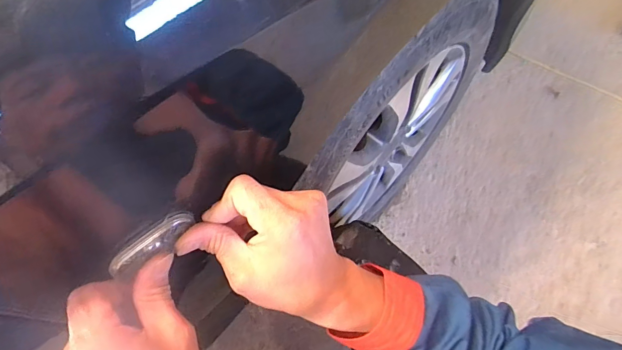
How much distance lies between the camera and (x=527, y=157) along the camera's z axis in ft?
3.502

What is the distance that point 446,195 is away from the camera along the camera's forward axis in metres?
1.039

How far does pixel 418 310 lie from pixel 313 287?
0.425 ft

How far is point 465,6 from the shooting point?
19.73 inches

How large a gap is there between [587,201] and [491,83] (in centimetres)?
43.4

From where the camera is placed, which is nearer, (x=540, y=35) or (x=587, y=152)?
(x=587, y=152)

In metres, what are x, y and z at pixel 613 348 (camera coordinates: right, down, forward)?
(0.254, 0.146, 0.309)

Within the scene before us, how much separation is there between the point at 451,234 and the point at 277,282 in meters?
0.820

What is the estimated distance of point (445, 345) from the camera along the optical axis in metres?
0.350

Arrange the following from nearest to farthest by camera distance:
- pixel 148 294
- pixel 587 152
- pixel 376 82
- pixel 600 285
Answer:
pixel 148 294
pixel 376 82
pixel 600 285
pixel 587 152

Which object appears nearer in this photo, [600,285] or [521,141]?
[600,285]

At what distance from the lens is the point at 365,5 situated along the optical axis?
0.879 metres

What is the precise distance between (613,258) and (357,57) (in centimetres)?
81.3

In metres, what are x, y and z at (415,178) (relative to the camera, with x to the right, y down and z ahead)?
(0.298, 0.011, 1.051)

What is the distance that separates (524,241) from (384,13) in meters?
0.692

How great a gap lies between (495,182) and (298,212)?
3.126ft

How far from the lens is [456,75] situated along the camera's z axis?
742mm

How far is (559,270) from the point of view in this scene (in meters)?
0.944

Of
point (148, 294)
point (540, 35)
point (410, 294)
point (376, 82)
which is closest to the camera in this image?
point (148, 294)

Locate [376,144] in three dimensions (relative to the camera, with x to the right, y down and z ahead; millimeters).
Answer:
(118, -54, 662)

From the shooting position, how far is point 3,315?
22.2 centimetres

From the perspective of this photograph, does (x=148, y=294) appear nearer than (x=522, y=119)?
Yes

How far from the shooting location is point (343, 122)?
45.1cm
